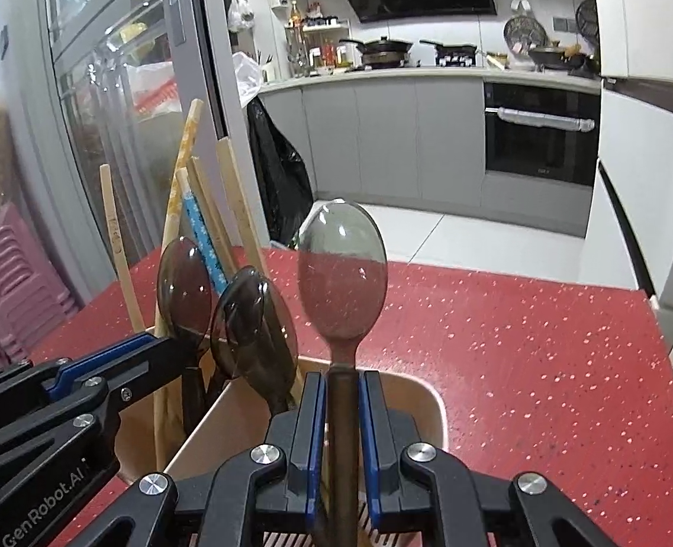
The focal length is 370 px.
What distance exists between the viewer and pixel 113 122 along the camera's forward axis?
632mm

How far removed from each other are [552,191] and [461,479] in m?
1.805

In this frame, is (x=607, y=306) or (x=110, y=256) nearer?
(x=607, y=306)

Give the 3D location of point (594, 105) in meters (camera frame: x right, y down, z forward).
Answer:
(1.133, -0.762, 1.183)

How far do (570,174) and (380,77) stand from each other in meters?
1.049

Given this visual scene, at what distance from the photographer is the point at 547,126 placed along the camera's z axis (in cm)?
135.5

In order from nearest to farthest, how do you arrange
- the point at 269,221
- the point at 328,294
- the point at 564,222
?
1. the point at 328,294
2. the point at 269,221
3. the point at 564,222

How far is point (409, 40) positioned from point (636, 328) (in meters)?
2.210

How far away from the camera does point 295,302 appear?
0.409m

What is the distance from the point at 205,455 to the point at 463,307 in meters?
0.300

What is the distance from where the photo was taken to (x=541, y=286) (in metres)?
0.372

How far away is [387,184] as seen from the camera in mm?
1990

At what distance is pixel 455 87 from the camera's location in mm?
1499

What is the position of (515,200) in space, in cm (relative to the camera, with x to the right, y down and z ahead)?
(88.4, -36.9, 163.0)

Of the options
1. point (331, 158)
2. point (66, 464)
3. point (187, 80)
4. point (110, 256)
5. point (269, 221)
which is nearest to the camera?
point (66, 464)

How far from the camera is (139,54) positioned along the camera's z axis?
1.721 ft

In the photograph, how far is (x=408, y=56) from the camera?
176.8cm

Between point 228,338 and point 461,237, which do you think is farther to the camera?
point 461,237

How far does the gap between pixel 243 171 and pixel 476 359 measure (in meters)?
0.432

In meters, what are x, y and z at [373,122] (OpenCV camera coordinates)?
(0.194, -0.812, 1.830)

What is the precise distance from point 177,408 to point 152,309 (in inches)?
12.74

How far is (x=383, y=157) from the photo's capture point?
1907 mm
